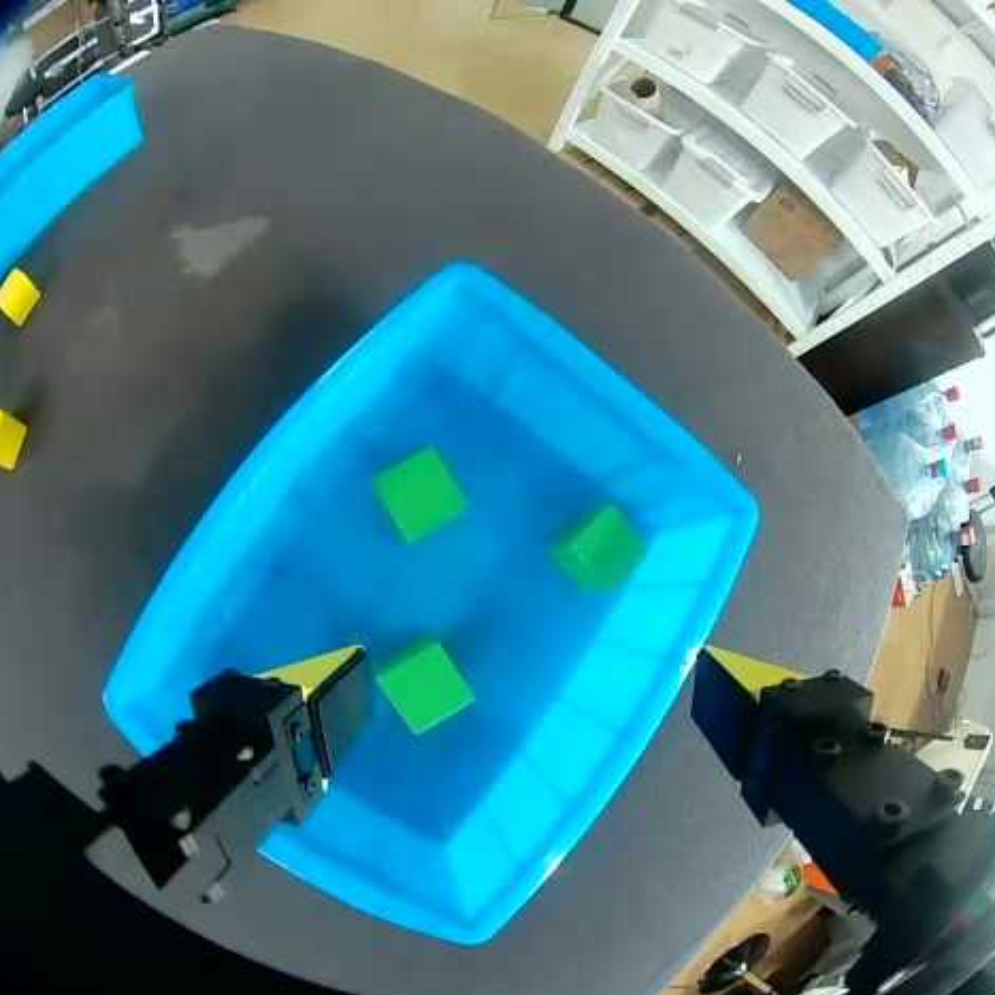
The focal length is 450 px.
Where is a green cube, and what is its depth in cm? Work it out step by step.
Location: (418, 491)
Endpoints: (402, 463), (438, 526)
Span in the image = √((438 − 402)² + (526 − 463)²) = 73 px
True span ≈ 2.9 cm
Depth = focal length × true span / span in the image = 450 × 2.9 / 73 = 17.9 cm
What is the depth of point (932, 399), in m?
1.035
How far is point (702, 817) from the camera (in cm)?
21.8
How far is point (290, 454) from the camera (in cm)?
13.6
